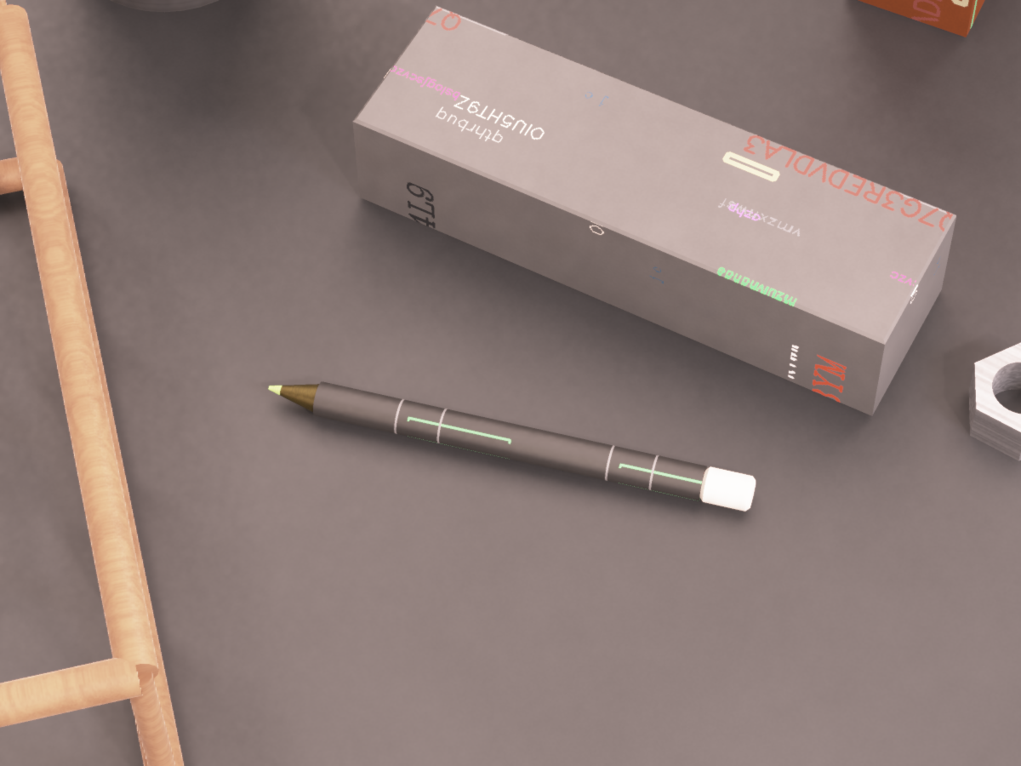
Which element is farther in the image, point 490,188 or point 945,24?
point 945,24

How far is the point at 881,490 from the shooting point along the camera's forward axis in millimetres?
756

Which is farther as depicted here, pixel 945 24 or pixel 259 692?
pixel 945 24

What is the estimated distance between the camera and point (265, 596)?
0.740 metres

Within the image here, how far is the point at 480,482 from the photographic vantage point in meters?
0.758

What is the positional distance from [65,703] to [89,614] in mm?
99

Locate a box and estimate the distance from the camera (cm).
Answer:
(653, 208), 76.3 cm

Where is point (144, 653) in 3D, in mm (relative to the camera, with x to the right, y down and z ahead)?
(-84, 62, 645)

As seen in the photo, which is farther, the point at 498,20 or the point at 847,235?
the point at 498,20

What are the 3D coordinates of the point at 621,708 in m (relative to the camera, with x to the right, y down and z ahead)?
(0.028, 0.083, 0.721)

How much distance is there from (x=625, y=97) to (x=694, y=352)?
0.241 feet

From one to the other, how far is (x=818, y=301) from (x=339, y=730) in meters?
0.169

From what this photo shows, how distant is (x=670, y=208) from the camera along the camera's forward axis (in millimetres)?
763

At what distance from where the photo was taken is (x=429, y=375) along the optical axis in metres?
0.777

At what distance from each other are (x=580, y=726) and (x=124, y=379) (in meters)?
0.164

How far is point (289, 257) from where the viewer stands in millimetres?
800

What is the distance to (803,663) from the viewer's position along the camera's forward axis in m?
0.727

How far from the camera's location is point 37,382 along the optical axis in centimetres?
77.8
